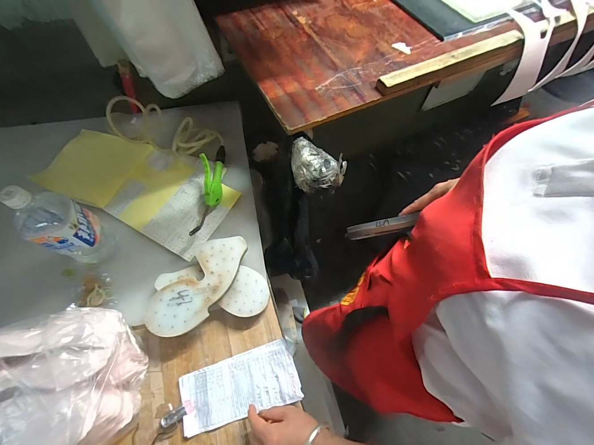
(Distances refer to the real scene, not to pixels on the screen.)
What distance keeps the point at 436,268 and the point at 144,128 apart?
2.462 feet

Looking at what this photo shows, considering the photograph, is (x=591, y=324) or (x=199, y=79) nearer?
(x=591, y=324)

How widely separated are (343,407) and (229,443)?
0.767 metres

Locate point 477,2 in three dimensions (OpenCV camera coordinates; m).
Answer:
(0.625, -0.762, 0.953)

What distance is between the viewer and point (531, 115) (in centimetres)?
164.9

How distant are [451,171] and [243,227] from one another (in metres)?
1.296

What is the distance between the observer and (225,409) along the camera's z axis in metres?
0.476

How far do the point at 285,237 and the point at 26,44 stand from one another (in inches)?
76.99

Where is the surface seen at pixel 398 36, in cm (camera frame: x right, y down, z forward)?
(22.9, -42.2, 62.4)

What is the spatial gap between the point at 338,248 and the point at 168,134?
1.050 m

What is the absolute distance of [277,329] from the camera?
21.27 inches

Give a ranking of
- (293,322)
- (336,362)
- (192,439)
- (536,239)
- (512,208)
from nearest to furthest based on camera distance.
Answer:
1. (536,239)
2. (512,208)
3. (192,439)
4. (336,362)
5. (293,322)

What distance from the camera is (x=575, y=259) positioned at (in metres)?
0.172

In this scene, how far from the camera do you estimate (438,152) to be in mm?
1651

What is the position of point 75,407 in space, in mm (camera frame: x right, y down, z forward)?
(-299, 250, 370)

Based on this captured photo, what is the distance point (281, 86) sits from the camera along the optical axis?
55.1cm

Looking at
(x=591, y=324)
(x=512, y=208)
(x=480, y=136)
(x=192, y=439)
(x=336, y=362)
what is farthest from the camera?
(x=480, y=136)

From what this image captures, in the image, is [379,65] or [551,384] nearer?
[551,384]

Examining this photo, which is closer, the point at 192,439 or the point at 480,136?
the point at 192,439

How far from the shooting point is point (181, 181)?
2.193 ft

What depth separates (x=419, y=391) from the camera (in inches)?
15.18

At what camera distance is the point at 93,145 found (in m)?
0.681

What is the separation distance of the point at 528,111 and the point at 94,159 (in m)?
2.170
